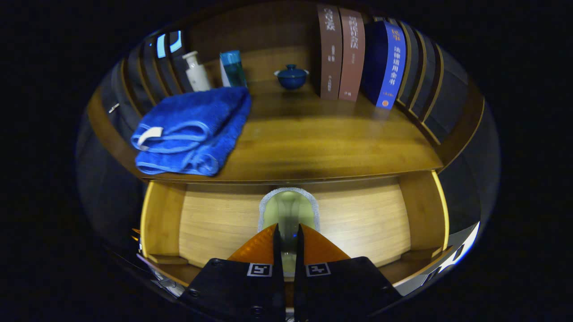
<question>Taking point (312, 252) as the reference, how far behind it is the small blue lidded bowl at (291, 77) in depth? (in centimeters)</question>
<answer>16.1 centimetres</answer>
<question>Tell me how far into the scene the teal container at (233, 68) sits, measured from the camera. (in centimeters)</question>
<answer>20.5 centimetres</answer>
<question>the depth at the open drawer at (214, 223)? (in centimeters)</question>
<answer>23.1 centimetres</answer>
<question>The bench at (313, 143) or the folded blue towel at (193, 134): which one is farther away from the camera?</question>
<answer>The bench</answer>
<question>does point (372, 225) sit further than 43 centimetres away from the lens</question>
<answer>No</answer>
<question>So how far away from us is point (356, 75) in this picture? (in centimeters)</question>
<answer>19.4 centimetres</answer>
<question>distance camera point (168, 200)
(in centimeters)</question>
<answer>21.0 centimetres</answer>
